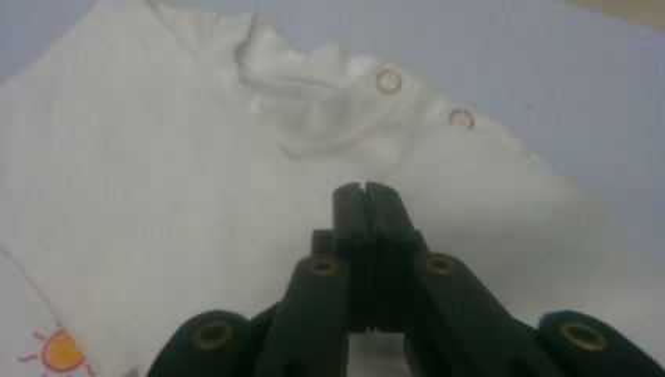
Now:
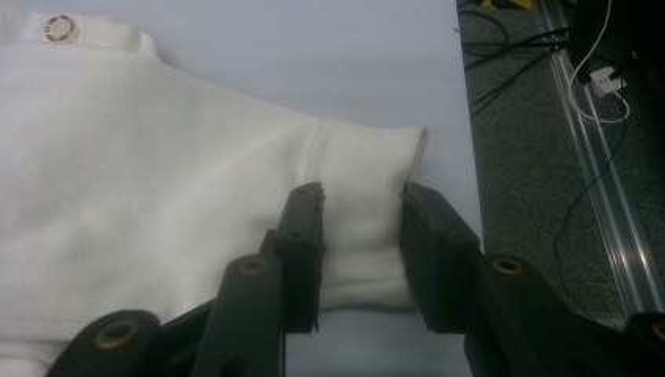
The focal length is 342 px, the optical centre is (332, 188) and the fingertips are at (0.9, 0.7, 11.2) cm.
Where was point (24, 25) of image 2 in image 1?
[430, 107]
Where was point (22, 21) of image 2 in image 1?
[430, 103]
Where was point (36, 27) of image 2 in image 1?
[440, 112]
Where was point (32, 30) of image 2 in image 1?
[438, 114]
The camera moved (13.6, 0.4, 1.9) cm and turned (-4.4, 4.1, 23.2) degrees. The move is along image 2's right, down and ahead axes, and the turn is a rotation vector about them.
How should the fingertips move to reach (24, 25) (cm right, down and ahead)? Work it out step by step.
Match in image 1: (430, 107)
Lens distortion: small
Without the rotation = (430, 107) rotated by (4.4, -4.1, -23.2) degrees = (362, 53)
Shift in x = 362 - 24 = 338 px
Pixels from centre = 362 - 332 = 30 px
Depth = (focal length × move right - pixels from centre × move ahead) / shift = (342 × 13.6 - 30 × 1.9) / 338 = (4651.2 - 57) / 338 = 4594.2 / 338 = 13.6 cm
Right of the camera = (x - centre x) × depth / focal length = (24 - 332) × 13.6 / 342 = -12.2 cm
Down from the camera = (y - centre y) × depth / focal length = (25 - 188) × 13.6 / 342 = -6.5 cm
Offset = (right, down, depth) - fingertips = (-12.2, -6.5, 13.6) - (0.9, 0.7, 11.2) = (-13.1, -7.2, 2.4) cm
Between the fingers? no
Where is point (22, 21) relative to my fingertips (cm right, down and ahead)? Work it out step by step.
Match in image 1: (430, 103)
Lens distortion: small
Without the rotation = (430, 103) rotated by (4.4, -4.1, -23.2) degrees = (360, 49)
Shift in x = 360 - 22 = 338 px
Pixels from centre = 360 - 332 = 28 px
Depth = (focal length × move right - pixels from centre × move ahead) / shift = (342 × 13.6 - 28 × 1.9) / 338 = (4651.2 - 53.2) / 338 = 4598 / 338 = 13.6 cm
Right of the camera = (x - centre x) × depth / focal length = (22 - 332) × 13.6 / 342 = -12.3 cm
Down from the camera = (y - centre y) × depth / focal length = (21 - 188) × 13.6 / 342 = -6.6 cm
Offset = (right, down, depth) - fingertips = (-12.3, -6.6, 13.6) - (0.9, 0.7, 11.2) = (-13.2, -7.3, 2.4) cm
Between the fingers? no
